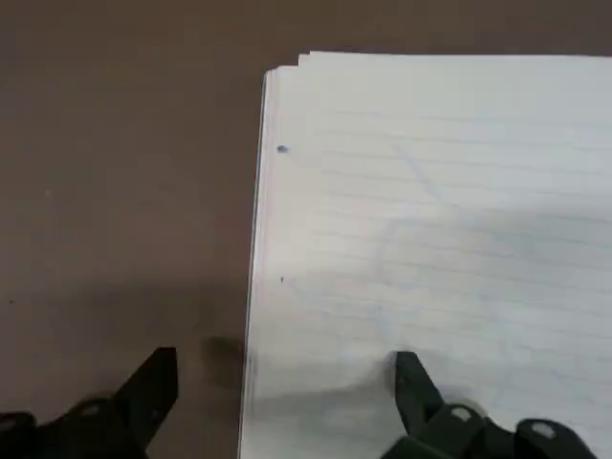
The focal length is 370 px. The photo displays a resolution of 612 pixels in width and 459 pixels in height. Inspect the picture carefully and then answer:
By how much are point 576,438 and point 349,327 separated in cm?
7.7

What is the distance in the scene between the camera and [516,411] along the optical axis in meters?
0.137

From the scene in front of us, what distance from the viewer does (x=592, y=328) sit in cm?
13.3

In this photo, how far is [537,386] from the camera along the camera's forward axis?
5.36 inches

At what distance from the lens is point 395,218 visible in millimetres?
144

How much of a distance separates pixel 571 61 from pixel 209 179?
5.73 inches

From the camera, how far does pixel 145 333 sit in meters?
0.162

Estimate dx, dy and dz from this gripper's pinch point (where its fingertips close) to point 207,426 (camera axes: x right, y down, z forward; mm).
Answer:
(-35, 31, 1)

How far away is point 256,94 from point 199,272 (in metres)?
0.079

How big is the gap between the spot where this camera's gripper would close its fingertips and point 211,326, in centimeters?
3.4

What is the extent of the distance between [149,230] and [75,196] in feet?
0.133

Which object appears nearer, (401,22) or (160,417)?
(160,417)

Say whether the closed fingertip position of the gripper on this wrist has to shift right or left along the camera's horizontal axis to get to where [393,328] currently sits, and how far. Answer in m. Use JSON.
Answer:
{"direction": "right", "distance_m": 0.042}

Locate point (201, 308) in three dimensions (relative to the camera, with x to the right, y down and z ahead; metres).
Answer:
(-0.045, 0.031, 0.158)

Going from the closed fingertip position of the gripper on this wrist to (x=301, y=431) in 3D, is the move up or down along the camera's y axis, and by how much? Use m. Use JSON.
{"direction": "down", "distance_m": 0.030}

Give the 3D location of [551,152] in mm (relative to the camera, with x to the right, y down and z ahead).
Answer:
(90, -30, 135)

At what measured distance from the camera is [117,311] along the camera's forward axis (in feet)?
0.538

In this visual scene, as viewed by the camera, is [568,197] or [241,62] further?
[241,62]

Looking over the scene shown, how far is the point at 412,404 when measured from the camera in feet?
0.378

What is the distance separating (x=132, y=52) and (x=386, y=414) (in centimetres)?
18.8

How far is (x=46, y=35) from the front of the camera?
6.70 inches

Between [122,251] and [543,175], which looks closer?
[543,175]

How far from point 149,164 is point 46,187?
2.09 inches

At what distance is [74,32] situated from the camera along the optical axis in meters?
0.168

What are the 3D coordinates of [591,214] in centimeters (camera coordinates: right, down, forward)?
(10.3, -0.7, 13.3)
